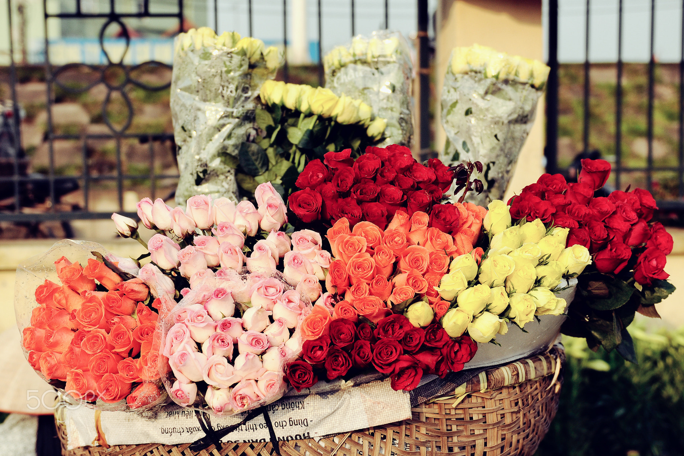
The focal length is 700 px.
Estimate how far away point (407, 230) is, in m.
0.888
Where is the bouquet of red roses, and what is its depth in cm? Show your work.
Position in the image: (608, 248)
Opposite edges: (582, 160), (633, 359)
Size in pixels = √((633 − 582)² + (359 − 160)²) = 205 px
Actual size ≈ 28.4 cm
Distance from the camera = focal length × actual size / size in pixels = 700 × 28.4 / 205 = 97.0 cm
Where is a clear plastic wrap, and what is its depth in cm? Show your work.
Position in the image: (215, 107)
Opposite edges: (202, 193), (226, 33)
Size in pixels = √((226 − 202)² + (193 − 33)²) = 162 px
Actual size ≈ 26.5 cm
Distance from the camera = focal length × actual size / size in pixels = 700 × 26.5 / 162 = 114.5 cm
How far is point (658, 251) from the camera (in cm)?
96.0
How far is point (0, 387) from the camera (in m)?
1.314
